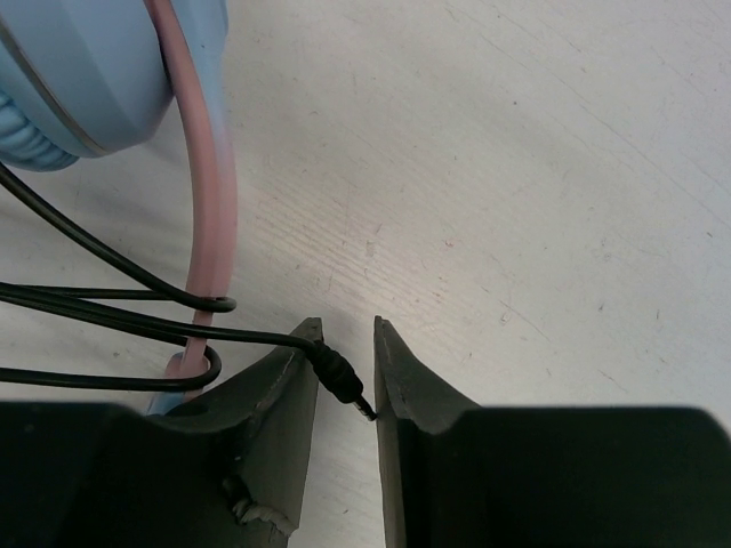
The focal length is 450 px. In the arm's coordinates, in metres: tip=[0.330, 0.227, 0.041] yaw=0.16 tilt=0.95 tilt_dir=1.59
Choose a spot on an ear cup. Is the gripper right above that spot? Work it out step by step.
Ear cup: pixel (26, 148)
Where the gripper would land: (336, 326)
Offset right in the image ≈ -0.066 m
Offset up in the image ≈ 0.035 m
Image right, in the arm's axes = (cos(yaw), sin(yaw)) = (cos(0.16), sin(0.16)) = (0.987, 0.159)
Image up, in the arm's axes = (-sin(yaw), cos(yaw)) = (-0.159, 0.987)
Move = offset right * image right + offset up * image up = -0.066 * (0.987, 0.159) + 0.035 * (-0.159, 0.987) = (-0.071, 0.024) m
Target = tip + move = (0.330, 0.227) + (-0.071, 0.024) = (0.259, 0.251) m
Length of the move = sqrt((-0.071)^2 + 0.024^2) = 0.075 m
Lined up (within 0.02 m)? 0.075 >= 0.02, so no
